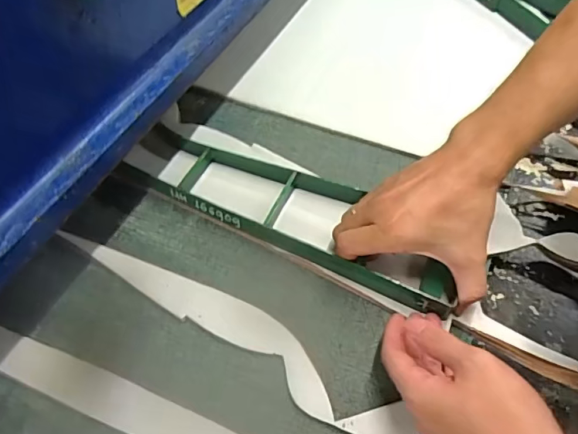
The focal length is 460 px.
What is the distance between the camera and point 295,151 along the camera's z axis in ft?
1.73

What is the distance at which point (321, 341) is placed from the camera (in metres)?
0.40

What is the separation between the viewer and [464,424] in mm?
288

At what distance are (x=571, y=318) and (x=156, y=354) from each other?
39.2cm

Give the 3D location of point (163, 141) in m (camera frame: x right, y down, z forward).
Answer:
(-0.140, -0.085, 0.514)

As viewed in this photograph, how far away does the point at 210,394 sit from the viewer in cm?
37.3

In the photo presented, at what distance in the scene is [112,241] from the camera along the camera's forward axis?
1.487ft

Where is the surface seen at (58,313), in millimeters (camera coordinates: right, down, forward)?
(-203, 85, 408)

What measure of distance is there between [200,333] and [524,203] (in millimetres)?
388

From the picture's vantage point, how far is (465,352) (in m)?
0.32

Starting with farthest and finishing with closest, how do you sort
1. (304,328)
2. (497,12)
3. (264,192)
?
(497,12)
(264,192)
(304,328)

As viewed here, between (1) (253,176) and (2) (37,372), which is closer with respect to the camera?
(2) (37,372)

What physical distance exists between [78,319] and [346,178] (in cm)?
30.2

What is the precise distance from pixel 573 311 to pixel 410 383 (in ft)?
0.76

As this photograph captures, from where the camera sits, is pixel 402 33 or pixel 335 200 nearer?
pixel 335 200

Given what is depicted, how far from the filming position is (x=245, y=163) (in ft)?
1.60

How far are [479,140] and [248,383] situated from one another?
27.1 cm

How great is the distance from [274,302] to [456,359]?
167 millimetres

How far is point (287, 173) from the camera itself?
476mm

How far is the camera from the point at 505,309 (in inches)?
17.89

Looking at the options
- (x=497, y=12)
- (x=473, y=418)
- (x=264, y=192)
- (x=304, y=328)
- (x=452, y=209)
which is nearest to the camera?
(x=473, y=418)

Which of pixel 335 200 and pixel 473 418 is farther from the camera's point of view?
pixel 335 200

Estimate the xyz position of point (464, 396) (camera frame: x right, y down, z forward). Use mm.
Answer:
(112, 115, 294)
